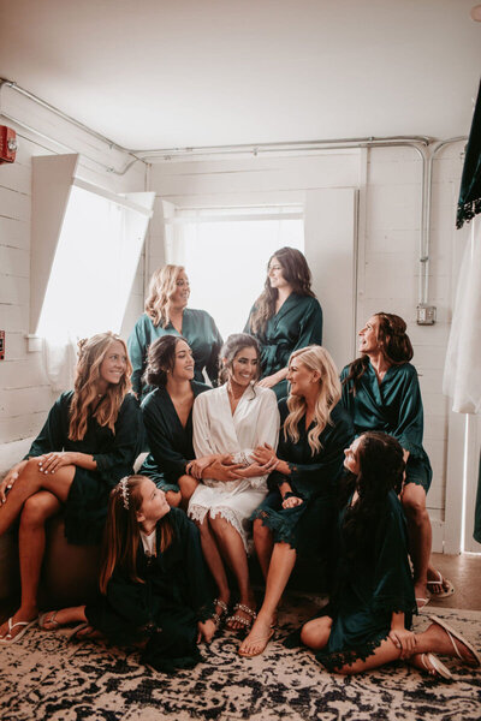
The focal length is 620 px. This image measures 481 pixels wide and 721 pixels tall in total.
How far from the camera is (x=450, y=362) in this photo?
1.97 meters

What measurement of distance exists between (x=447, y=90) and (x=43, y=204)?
216 cm

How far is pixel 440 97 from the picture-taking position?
10.7ft

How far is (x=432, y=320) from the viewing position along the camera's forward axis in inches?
156

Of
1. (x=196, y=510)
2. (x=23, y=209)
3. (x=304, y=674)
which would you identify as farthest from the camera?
(x=23, y=209)

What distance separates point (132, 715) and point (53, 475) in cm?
103

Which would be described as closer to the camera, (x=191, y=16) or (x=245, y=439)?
(x=191, y=16)

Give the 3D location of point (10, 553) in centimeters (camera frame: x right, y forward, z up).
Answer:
(-99, 267, -83)

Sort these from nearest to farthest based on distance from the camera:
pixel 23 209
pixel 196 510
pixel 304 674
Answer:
pixel 304 674 → pixel 196 510 → pixel 23 209

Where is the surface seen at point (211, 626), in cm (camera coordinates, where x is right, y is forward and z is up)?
(-12, 245, -105)

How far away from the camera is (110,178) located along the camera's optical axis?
4.14m

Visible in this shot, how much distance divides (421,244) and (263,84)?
4.94ft

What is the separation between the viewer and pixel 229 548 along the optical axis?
2609 millimetres

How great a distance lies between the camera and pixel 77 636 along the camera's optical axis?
2430mm

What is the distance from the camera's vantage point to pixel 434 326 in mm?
4004

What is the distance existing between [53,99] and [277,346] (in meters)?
1.83

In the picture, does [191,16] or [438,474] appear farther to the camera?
[438,474]

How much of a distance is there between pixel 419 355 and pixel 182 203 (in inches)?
77.2

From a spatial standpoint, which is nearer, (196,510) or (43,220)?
(196,510)

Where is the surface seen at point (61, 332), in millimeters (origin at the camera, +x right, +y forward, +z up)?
(-1021, 3562, 162)

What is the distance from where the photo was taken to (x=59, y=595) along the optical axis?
2662mm

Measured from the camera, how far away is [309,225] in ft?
13.5

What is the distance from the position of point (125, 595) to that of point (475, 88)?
2852mm
